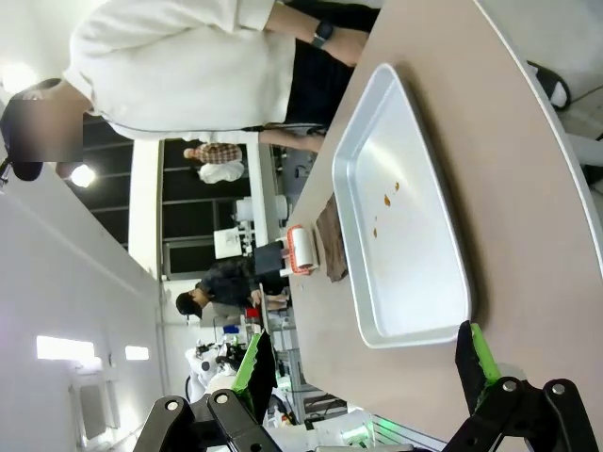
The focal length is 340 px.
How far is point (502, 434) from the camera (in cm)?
6.3
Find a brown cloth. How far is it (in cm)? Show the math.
Position in the image: (327, 223)
Edge pixels: (325, 206), (338, 279)
Size in pixels = sqrt((338 - 325)**2 + (279 - 206)**2) = 74 px
Actual size ~ 16.8 cm
Distance from the camera = focal length * actual size / size in pixels = 340 * 16.8 / 74 = 77.2 cm
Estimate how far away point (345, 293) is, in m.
0.706
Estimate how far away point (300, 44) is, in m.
0.693
